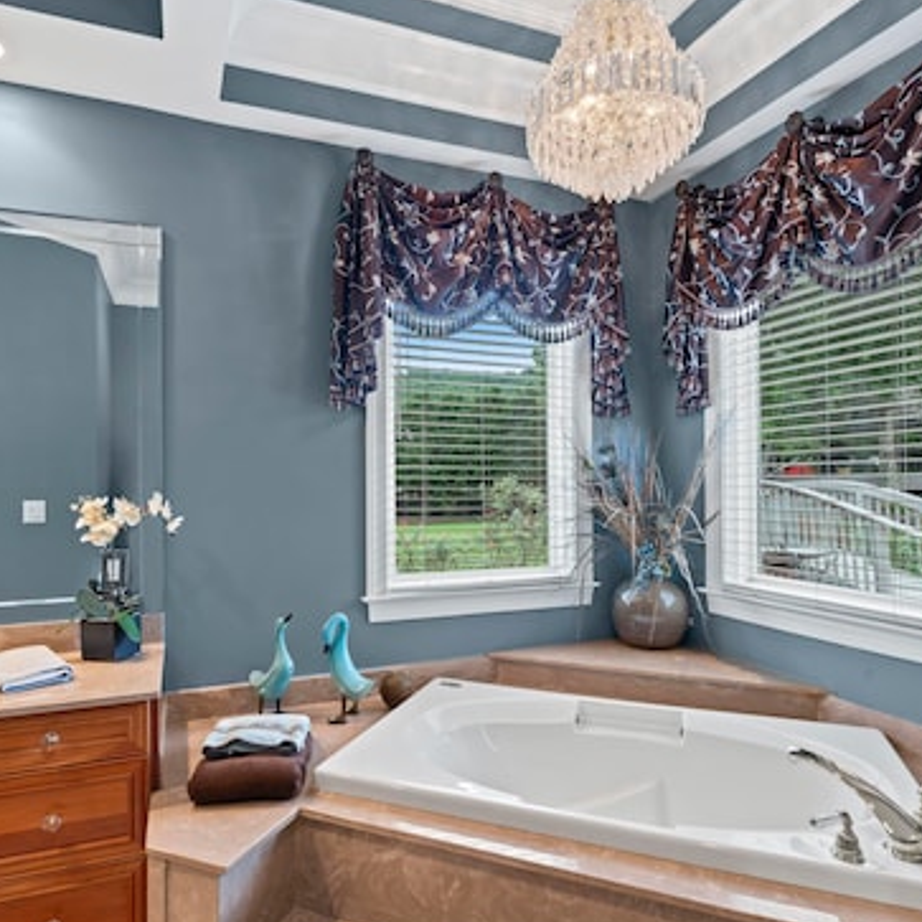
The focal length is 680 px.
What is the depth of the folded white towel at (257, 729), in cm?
197.8
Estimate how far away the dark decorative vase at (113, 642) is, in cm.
221.5
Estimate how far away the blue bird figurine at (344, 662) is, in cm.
242.0
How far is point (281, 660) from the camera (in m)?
2.37
